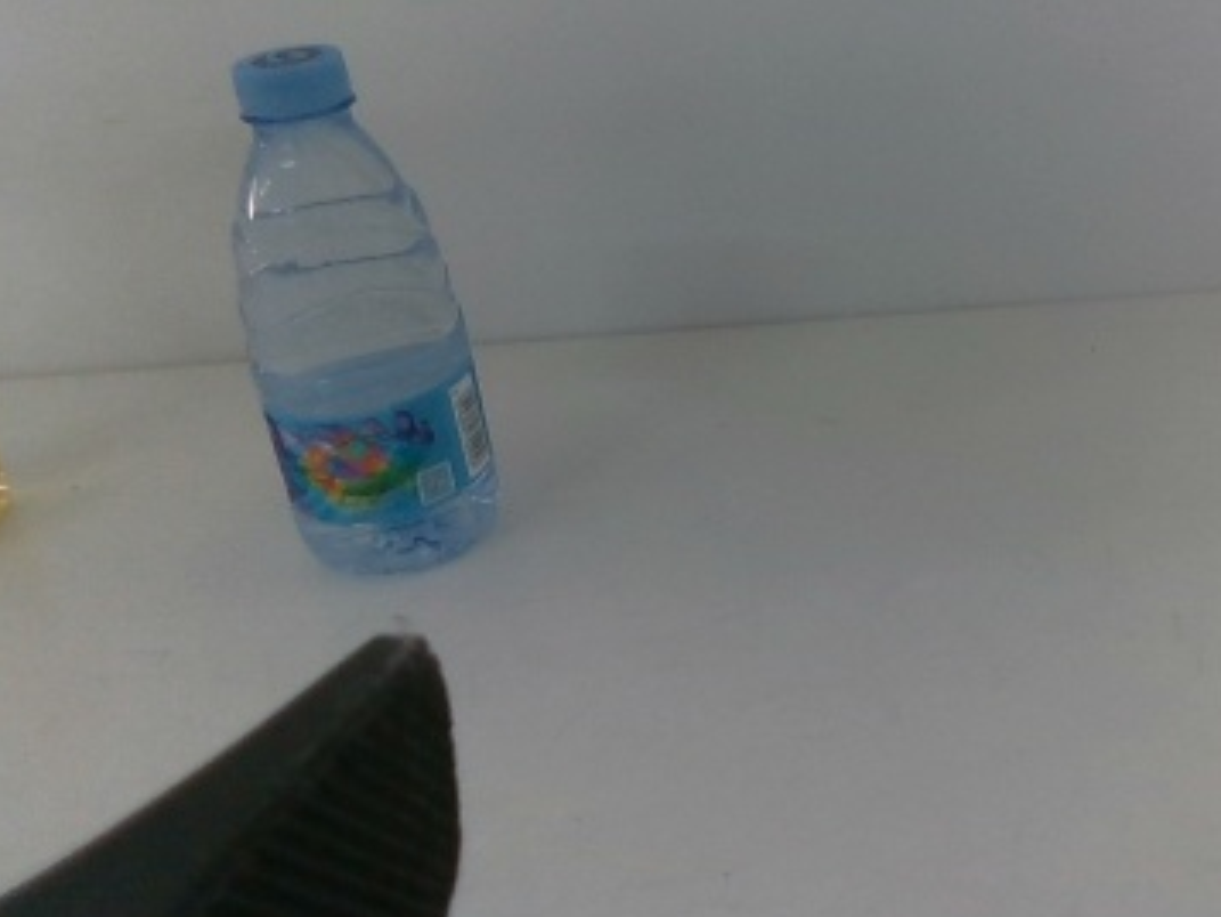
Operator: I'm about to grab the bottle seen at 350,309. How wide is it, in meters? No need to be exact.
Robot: approximately 0.06m
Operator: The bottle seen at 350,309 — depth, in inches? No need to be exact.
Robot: approximately 19in
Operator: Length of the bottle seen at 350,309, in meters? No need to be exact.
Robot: approximately 0.17m
